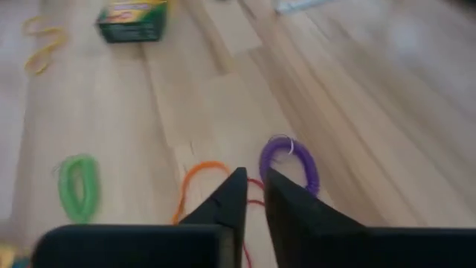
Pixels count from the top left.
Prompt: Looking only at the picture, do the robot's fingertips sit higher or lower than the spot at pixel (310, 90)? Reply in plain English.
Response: The robot's fingertips are lower in the picture.

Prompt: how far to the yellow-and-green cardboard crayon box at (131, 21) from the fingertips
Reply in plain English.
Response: I'd put it at 26.7 cm.

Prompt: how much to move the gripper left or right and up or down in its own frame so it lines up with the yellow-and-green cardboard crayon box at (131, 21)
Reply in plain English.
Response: Go 13.4 cm to the left and 8.3 cm up.

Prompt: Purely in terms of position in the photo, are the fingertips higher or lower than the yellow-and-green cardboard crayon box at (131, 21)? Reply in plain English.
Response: The fingertips are lower in the photo.

